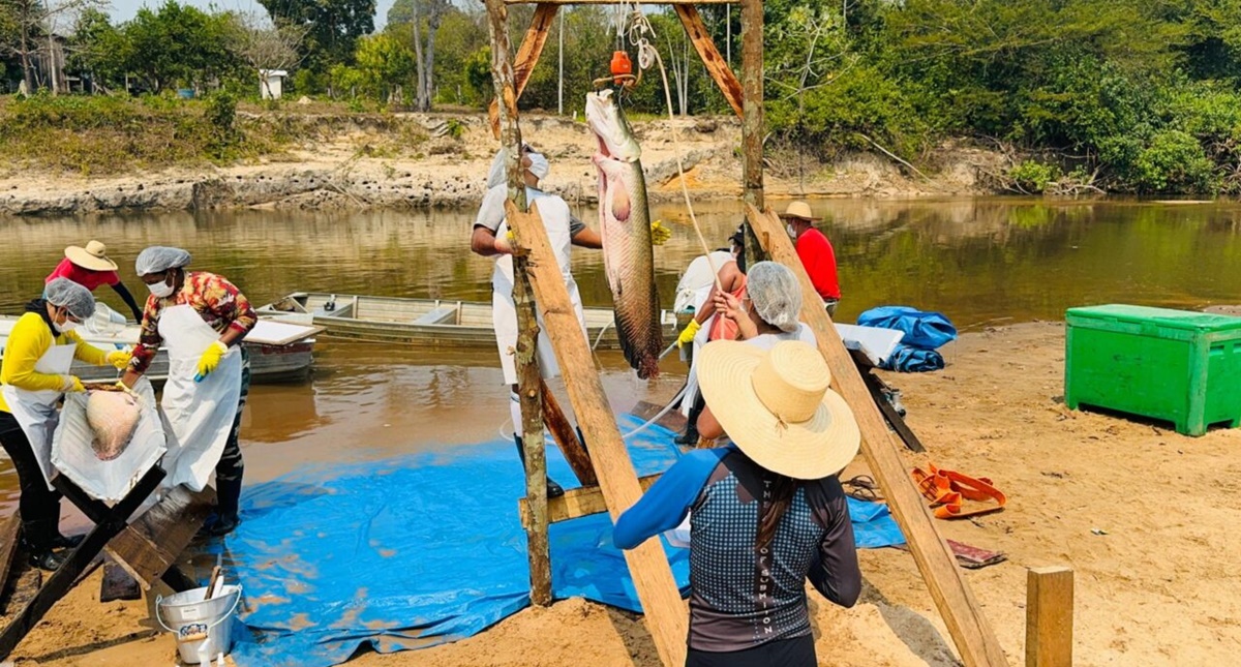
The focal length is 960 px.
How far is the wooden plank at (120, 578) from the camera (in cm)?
540.2
